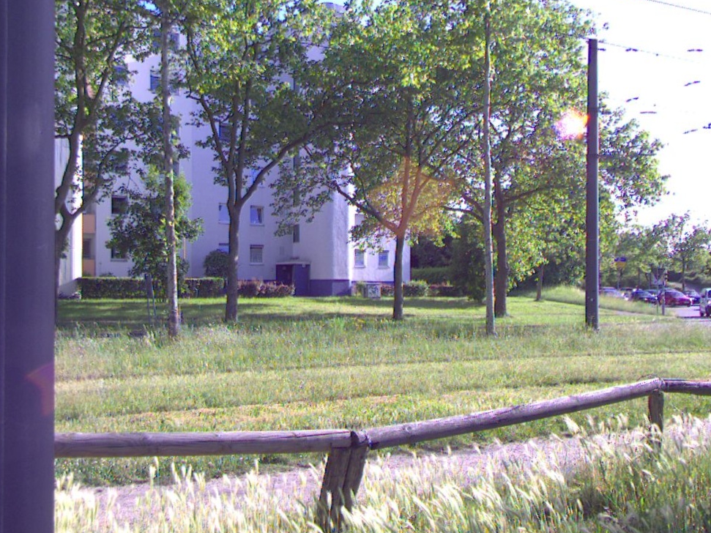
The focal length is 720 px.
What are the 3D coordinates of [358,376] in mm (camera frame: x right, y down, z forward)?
(25, 1432, 9780)

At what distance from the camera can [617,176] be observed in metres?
36.4

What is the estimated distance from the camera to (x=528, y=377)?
10719mm

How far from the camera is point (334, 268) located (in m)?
52.1

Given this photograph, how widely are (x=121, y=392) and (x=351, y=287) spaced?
151ft

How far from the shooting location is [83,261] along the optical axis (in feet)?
144

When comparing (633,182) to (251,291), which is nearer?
(633,182)

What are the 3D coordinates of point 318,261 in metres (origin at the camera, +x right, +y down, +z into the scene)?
(-2.77, -0.36, 51.71)

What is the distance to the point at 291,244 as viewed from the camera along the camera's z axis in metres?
54.4

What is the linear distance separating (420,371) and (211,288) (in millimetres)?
35687

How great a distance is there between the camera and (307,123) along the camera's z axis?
30.0m

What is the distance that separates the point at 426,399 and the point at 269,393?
1.84 metres

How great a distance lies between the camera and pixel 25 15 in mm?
1815

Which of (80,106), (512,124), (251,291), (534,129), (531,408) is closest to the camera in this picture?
(531,408)

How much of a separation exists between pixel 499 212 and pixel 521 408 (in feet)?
98.4

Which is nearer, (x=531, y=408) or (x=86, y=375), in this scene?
(x=531, y=408)

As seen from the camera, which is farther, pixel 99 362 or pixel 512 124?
pixel 512 124

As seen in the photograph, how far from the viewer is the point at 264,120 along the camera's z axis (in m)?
25.4

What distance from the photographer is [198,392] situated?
27.2 ft

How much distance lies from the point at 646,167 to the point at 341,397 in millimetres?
29302

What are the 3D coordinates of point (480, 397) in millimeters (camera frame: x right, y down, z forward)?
(1458, 1494, 8724)

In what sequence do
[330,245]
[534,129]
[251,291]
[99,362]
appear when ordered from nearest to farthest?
[99,362] < [534,129] < [251,291] < [330,245]

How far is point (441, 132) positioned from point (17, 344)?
1073 inches
